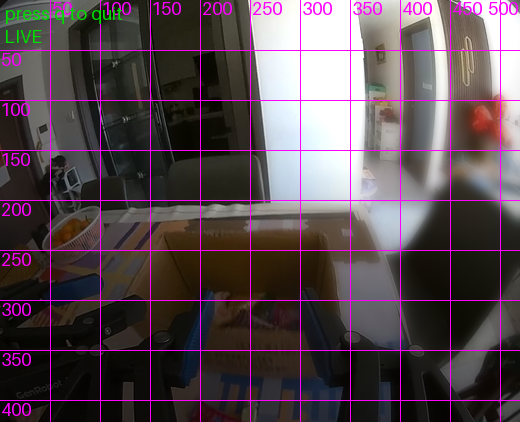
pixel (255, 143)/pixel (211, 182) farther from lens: Pixel (255, 143).
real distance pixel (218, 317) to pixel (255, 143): 121 cm.
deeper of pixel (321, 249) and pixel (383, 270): Pixel (383, 270).
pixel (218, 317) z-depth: 31 cm.
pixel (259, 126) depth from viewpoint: 129 cm.
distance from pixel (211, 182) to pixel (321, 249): 59 cm.
